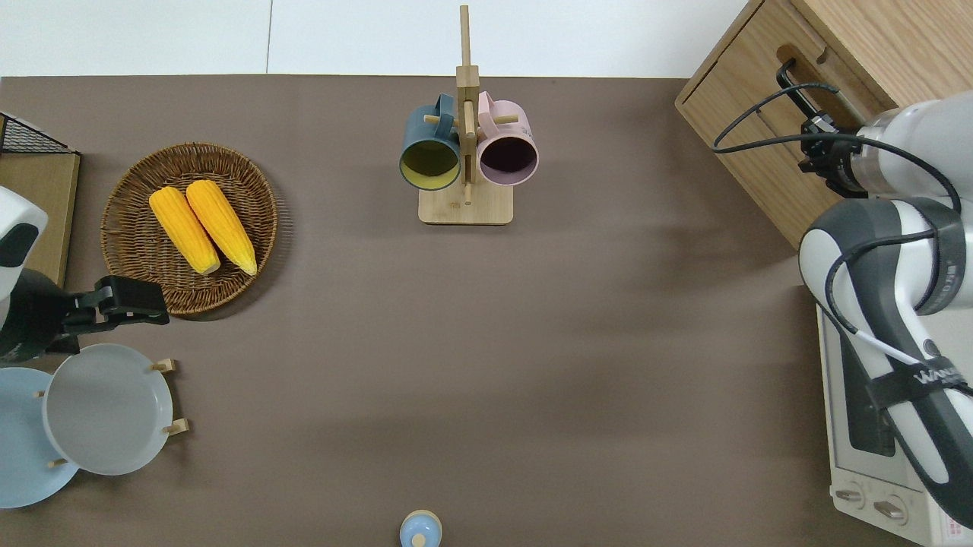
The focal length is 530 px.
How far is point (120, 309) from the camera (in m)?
0.429
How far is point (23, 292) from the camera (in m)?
0.374
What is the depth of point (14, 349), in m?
0.376
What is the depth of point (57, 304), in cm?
40.1
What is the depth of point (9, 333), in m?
0.364
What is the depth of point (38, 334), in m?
0.386
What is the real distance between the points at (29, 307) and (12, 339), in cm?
2.4
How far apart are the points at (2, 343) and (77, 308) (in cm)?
6.0
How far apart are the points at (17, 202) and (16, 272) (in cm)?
4.6
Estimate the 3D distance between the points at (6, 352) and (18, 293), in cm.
4.3
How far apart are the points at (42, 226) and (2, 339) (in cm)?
8.4
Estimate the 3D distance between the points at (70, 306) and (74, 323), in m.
0.025
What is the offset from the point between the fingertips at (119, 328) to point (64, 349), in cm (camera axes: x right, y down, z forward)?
-3.7, 1.8, -2.2
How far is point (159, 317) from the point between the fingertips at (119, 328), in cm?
5.0
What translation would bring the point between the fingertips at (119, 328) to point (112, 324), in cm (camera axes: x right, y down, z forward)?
4.0, -1.0, -6.7
